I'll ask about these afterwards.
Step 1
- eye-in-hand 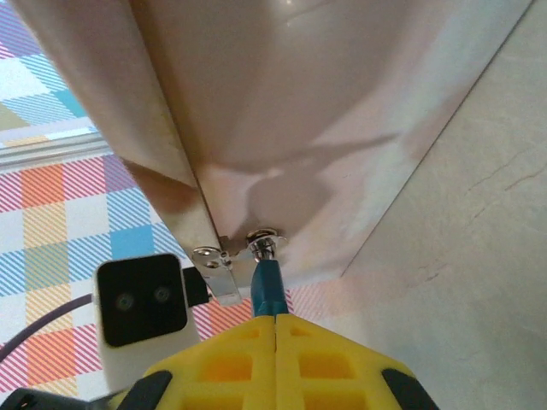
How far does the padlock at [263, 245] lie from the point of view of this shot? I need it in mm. 134
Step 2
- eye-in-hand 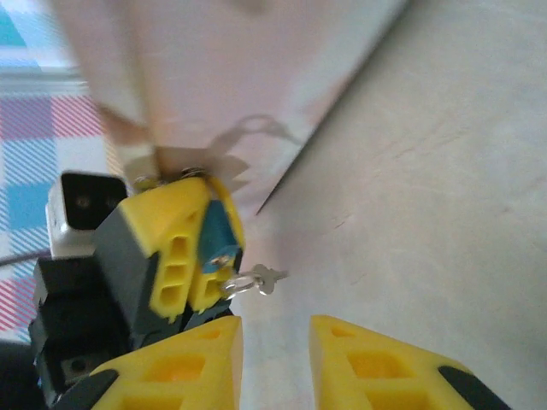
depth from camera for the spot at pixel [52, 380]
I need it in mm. 136
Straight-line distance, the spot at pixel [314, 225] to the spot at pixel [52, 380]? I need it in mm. 136
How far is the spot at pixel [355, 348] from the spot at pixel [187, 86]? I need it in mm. 85
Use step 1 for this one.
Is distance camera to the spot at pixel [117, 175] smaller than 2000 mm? Yes
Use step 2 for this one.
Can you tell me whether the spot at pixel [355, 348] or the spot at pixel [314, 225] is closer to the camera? spot at pixel [355, 348]
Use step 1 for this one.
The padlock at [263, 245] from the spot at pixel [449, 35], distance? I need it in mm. 92
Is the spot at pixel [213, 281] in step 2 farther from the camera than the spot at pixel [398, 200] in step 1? Yes
